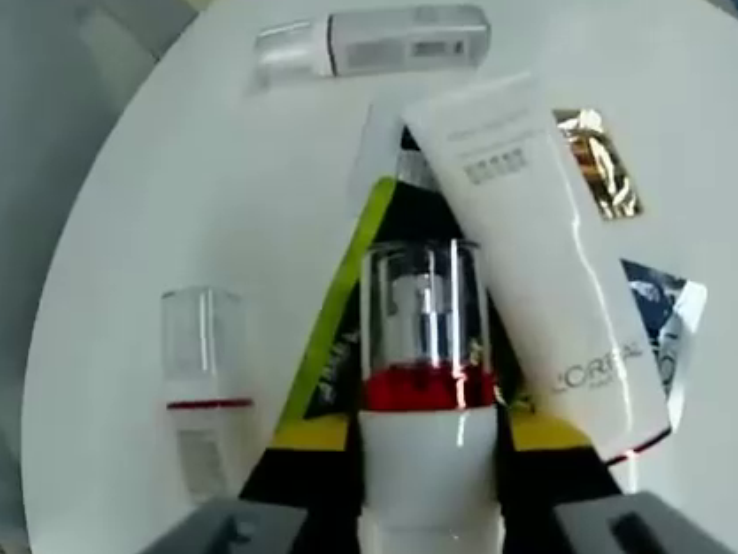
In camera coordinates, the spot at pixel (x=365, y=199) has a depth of 15.5 cm.
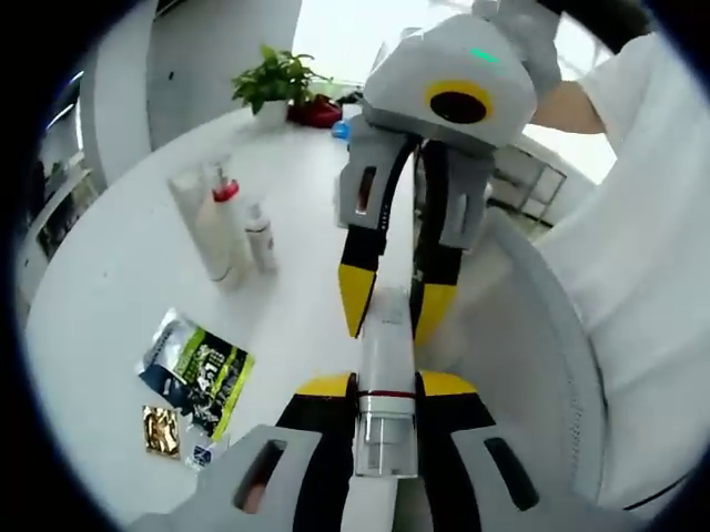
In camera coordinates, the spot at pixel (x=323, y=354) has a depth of 25.7 cm.
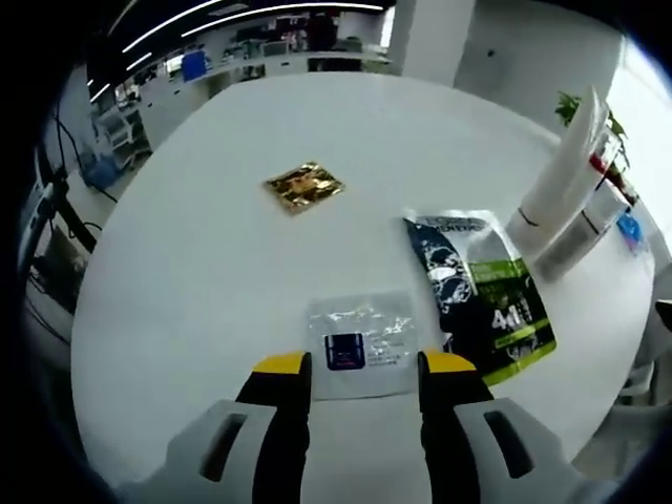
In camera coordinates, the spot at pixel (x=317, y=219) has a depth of 18.5 cm.
